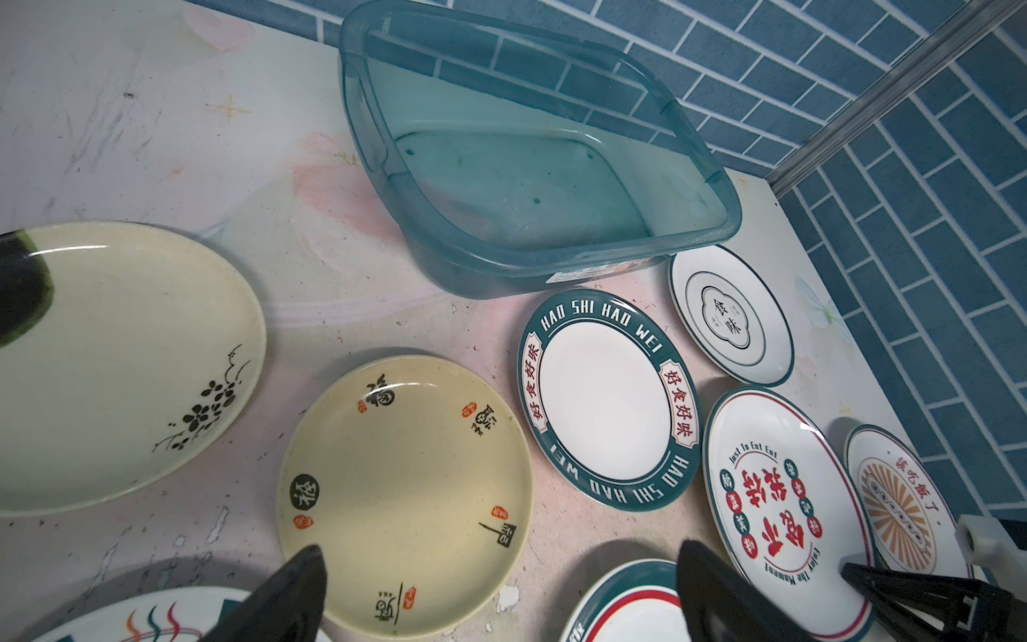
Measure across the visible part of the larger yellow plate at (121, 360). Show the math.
Real span ≈ 14.7 cm
Edges: (133, 223), (133, 491)
Span in pixels = 491 - 223 = 268 px
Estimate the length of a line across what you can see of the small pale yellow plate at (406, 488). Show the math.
Real span ≈ 15.2 cm
Edges: (328, 388), (484, 605)
Span in pixels = sqrt((484 - 328)^2 + (605 - 388)^2) = 267 px
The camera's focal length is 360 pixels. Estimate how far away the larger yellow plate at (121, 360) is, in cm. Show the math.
Distance = focal length * real span / span in pixels = 360 * 14.7 / 268 = 19.7 cm
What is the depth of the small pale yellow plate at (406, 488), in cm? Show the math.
Distance = focal length * real span / span in pixels = 360 * 15.2 / 267 = 20.5 cm
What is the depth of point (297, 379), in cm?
23.1
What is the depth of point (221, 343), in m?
0.220
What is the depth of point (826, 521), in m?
0.360
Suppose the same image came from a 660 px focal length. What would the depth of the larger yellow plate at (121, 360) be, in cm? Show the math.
Distance = focal length * real span / span in pixels = 660 * 14.7 / 268 = 36.2 cm
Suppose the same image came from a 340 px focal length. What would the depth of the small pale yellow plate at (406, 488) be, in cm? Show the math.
Distance = focal length * real span / span in pixels = 340 * 15.2 / 267 = 19.4 cm
